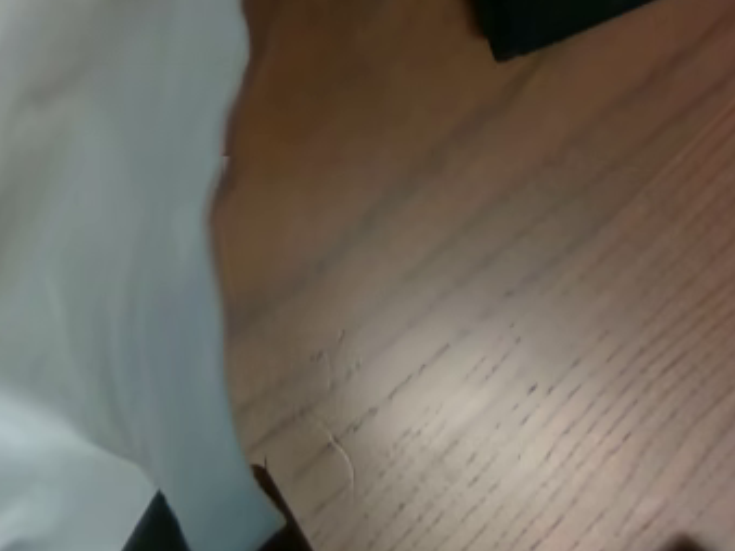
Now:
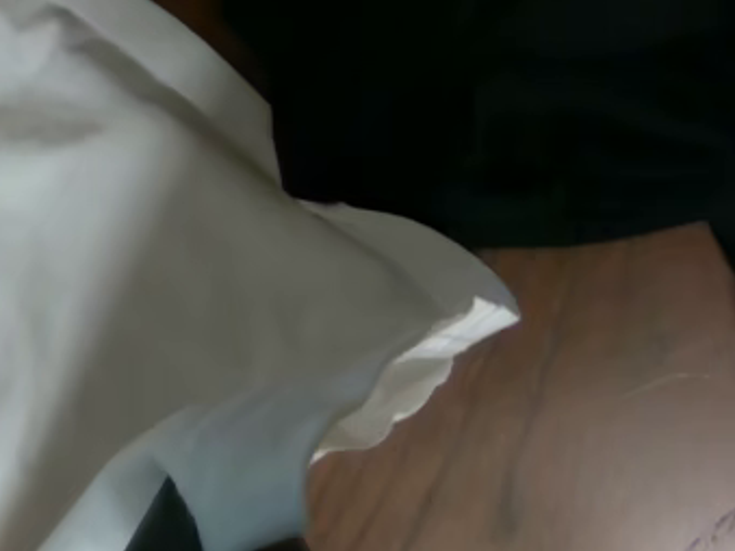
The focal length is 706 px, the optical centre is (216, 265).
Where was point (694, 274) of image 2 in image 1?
out of view
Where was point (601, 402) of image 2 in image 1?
[321, 47]
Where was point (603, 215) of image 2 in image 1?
out of view
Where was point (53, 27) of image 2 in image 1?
out of view
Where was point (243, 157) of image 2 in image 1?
out of view
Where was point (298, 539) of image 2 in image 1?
on the gripper
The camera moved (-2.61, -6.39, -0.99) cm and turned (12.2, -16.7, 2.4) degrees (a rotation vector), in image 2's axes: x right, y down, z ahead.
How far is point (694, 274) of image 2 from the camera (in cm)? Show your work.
Match in image 1: out of view, so can't triangulate
Depth by eye ≈ 19.7 cm
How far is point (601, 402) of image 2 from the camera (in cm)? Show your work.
Match in image 1: (321, 47)
Lens distortion: small
With the camera's turn undone = (321, 47) rotated by (-12.2, 16.7, -2.4) degrees = (531, 184)
Parallax in y = 184 - 402 = -218 px
Pixels from centre = 184 - 265 = -81 px
Depth = (focal length * move down - pixels from centre * move ahead) / parallax = (706 * (-6.39) - (-81) * (-0.99)) / (-218) = (-4511.34 - 80.19) / (-218) = -4591.53 / (-218) = 21.1 cm
